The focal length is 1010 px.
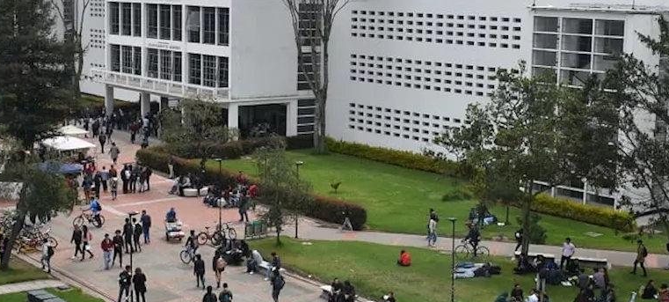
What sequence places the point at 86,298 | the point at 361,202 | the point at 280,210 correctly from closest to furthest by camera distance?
the point at 86,298 < the point at 280,210 < the point at 361,202

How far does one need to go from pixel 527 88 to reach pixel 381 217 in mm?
10090

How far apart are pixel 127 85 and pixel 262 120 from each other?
32.6 ft

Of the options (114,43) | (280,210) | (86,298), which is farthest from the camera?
(114,43)

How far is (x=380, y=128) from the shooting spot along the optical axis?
5590 centimetres

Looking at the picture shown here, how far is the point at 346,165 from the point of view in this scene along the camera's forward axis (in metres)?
53.5

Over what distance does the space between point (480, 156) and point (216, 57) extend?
90.6 feet

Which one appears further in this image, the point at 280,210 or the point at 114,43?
the point at 114,43

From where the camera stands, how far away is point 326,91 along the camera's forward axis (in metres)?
57.7

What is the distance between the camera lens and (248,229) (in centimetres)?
3744

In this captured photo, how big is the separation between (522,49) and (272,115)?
701 inches

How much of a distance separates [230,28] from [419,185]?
1546 centimetres

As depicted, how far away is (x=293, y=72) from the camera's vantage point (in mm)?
58809

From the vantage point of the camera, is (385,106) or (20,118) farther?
(385,106)

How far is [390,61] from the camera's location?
5498 cm

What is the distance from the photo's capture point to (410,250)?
36.0 m

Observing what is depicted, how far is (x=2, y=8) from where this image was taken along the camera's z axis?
146 feet

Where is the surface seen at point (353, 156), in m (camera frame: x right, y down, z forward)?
(1.08, 0.29, 56.24)

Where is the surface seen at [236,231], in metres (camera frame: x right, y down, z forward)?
(-3.76, 3.06, 38.90)

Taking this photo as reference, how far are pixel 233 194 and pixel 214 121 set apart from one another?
729cm

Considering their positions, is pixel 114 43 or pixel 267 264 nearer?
pixel 267 264

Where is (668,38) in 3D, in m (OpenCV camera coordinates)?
(10.17, -3.42, 30.32)

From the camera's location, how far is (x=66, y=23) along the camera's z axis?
259 feet
